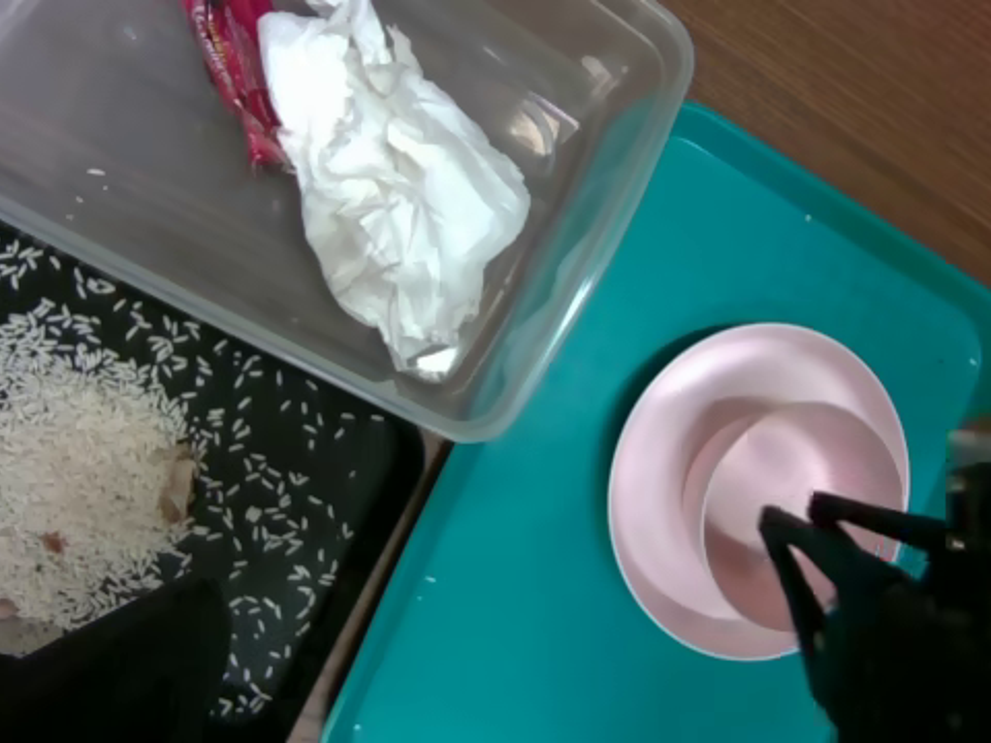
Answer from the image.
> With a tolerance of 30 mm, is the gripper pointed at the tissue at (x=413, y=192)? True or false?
False
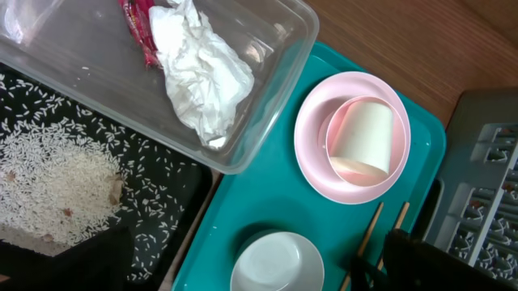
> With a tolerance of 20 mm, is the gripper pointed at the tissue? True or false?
False
